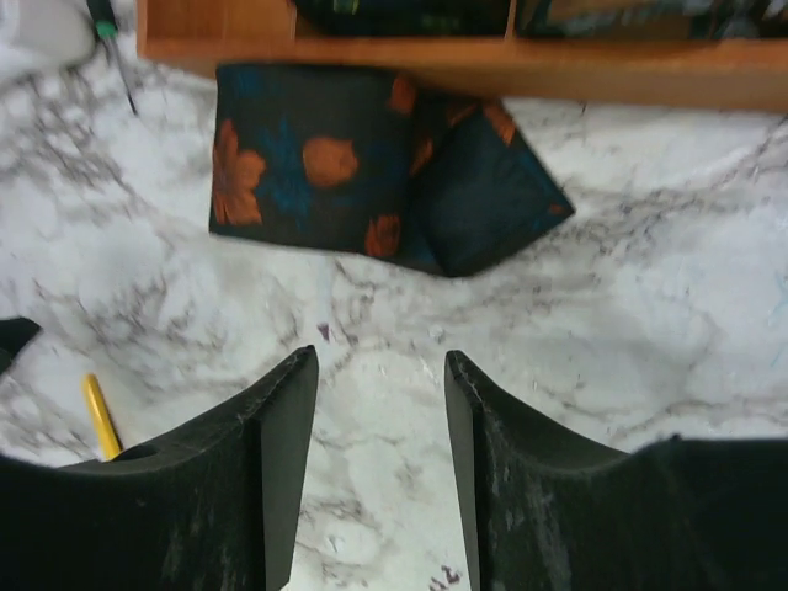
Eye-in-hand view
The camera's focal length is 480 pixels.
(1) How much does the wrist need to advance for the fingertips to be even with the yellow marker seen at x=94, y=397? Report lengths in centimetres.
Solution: 8.7
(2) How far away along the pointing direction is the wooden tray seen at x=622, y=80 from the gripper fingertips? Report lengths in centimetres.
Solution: 6.1
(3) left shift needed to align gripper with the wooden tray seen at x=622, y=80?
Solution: no
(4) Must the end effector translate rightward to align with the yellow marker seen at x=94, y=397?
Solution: no
